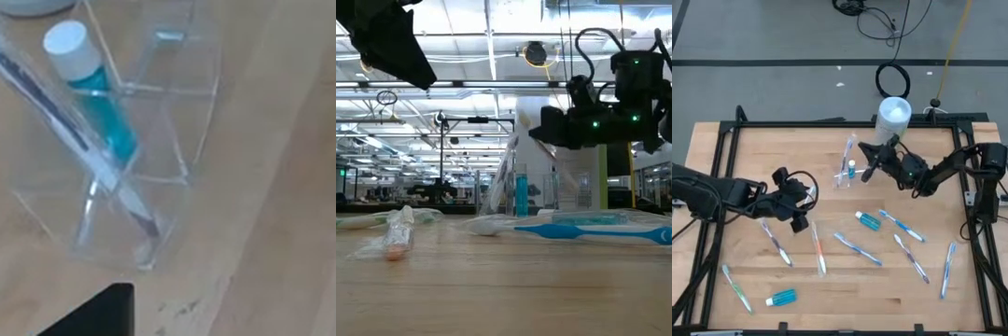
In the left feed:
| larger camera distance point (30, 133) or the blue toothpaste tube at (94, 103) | Point (30, 133). |
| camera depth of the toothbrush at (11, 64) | 27.5cm. |
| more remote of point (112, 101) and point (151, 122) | Point (151, 122). |
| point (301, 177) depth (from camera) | 32.2cm. |
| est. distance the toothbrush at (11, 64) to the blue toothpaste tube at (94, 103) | 5.1cm. |
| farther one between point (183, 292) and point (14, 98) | Point (14, 98). |
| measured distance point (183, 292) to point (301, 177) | 9.3cm. |
